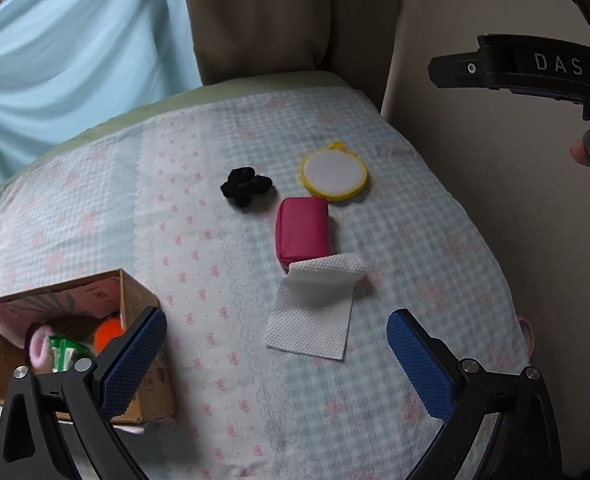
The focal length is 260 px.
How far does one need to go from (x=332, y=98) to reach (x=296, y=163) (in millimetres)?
240

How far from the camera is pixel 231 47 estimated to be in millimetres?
548

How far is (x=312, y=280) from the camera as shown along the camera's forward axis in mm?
306

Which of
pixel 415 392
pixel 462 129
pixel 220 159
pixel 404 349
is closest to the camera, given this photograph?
pixel 404 349

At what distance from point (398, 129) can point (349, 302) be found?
0.643m

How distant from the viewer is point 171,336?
0.302 metres

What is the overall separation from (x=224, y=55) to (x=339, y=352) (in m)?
0.736

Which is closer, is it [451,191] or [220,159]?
[220,159]

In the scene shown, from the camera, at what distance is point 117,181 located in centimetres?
43.1

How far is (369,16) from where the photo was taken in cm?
50.2

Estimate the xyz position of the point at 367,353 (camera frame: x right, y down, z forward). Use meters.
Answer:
(0.089, 0.138, 0.292)

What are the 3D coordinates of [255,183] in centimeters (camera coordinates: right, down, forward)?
(-5.9, -8.4, 38.4)

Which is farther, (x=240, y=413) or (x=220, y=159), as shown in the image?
(x=220, y=159)

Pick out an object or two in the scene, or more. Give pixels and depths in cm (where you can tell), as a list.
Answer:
- pink scrunchie (39,349)
- black fuzzy scrunchie (246,186): 37.6 cm
- white paper towel (314,311): 32.1 cm
- green packet (65,352)
- cardboard box (5,358)
- pink pouch (302,230): 33.3 cm

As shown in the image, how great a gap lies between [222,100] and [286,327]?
1.704 feet

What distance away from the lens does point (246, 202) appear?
0.396m

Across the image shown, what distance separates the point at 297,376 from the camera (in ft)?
0.927

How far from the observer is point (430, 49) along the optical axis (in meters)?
0.462
